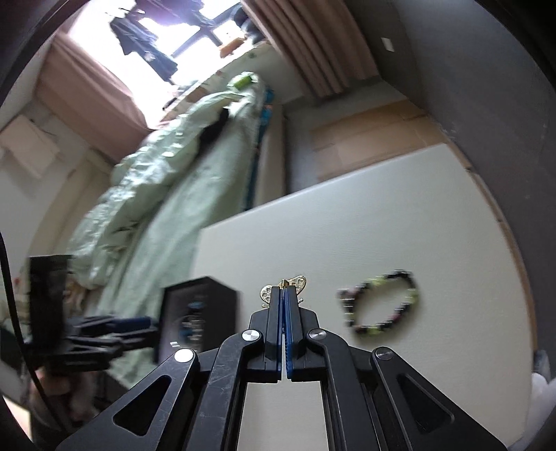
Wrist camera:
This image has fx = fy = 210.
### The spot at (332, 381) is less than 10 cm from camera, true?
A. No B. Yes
B.

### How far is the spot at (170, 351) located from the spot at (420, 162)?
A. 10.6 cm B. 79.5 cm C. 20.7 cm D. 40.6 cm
D.

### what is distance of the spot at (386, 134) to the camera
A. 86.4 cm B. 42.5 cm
A.

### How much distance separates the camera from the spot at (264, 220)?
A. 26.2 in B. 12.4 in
B.

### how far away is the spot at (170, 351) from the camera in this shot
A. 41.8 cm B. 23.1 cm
B.

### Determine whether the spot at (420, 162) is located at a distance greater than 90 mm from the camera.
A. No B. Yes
B.

